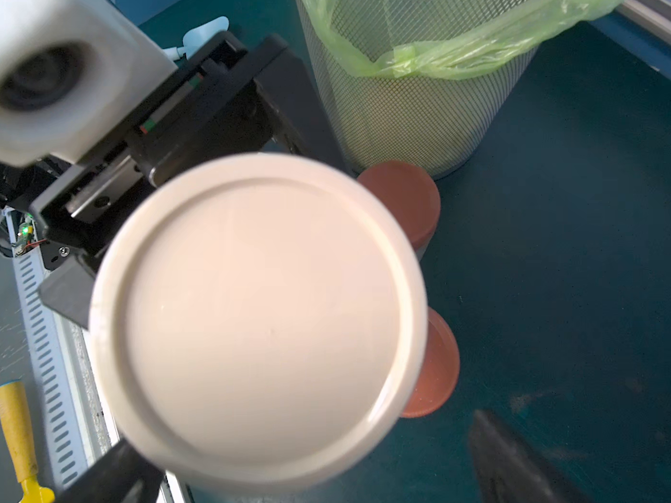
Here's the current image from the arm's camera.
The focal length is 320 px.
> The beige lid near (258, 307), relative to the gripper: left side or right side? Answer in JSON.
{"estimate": "left"}
